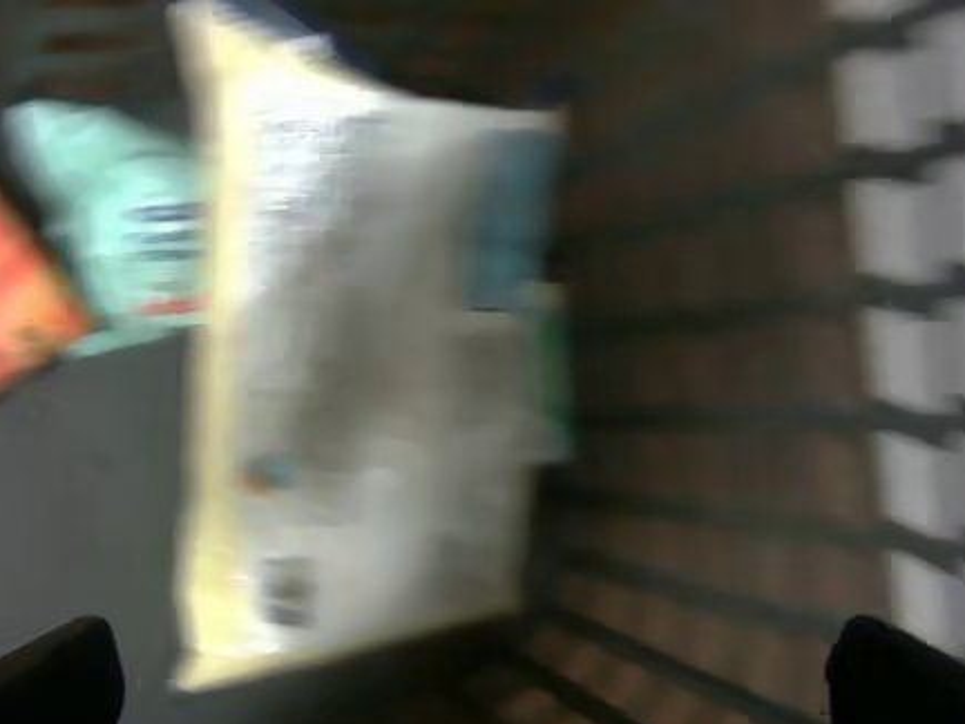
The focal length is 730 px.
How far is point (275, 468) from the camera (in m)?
0.266
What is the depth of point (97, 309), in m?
0.220
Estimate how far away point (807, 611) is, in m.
0.234
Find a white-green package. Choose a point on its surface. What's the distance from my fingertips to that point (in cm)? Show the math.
Where the fingertips would meet: at (461, 660), depth ≈ 9.5 cm
White-green package: at (108, 168), depth ≈ 21.7 cm
Ahead = object depth - fingertip depth = 21.7 - 9.5 = 12.2 cm
Right of the fingertips ≈ -10.7 cm
Down from the fingertips ≈ -10.4 cm
Total distance = sqrt(ahead^2 + right^2 + down^2) = sqrt(12.2^2 + (-10.7)^2 + (-10.4)^2) = 19.3 cm
